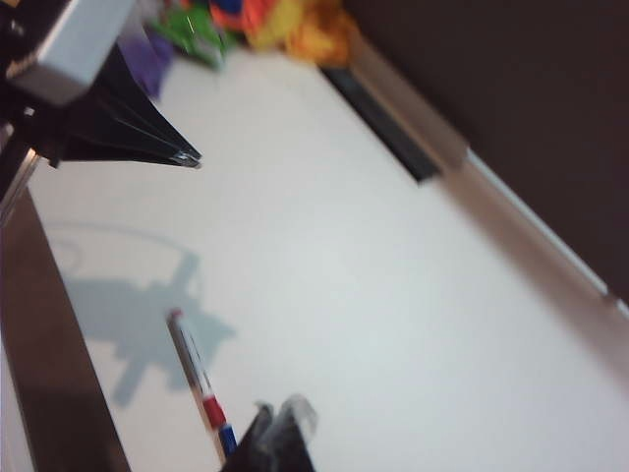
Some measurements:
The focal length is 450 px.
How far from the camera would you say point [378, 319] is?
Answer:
It's about 0.61 meters away.
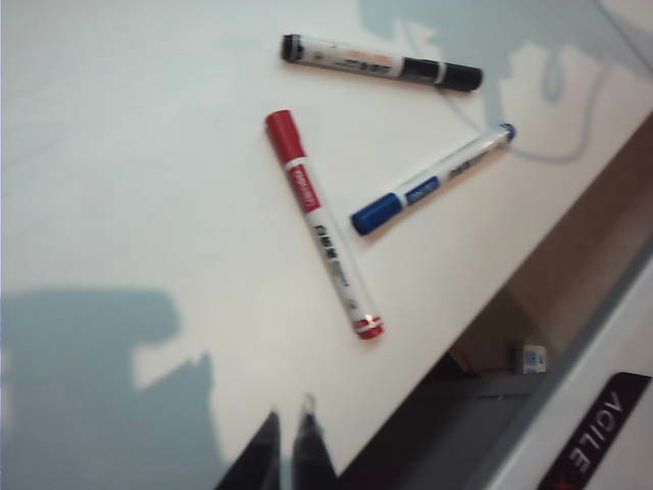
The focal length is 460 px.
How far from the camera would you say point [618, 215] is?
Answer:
It's about 1.34 meters away.
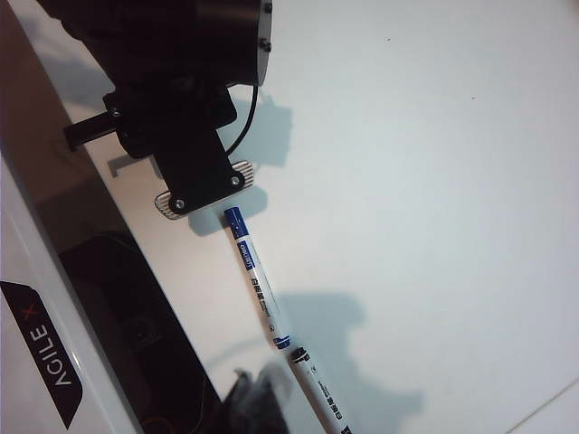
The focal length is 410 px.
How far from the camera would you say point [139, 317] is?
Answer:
It's about 0.95 meters away.
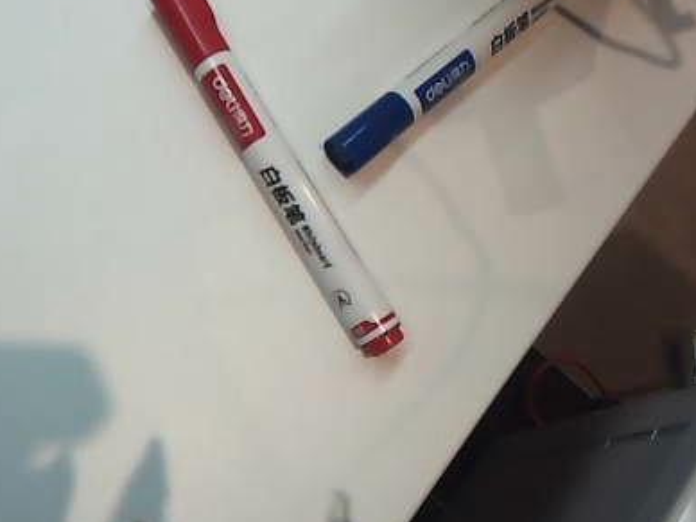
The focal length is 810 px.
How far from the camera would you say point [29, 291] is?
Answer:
It's about 0.25 meters away.
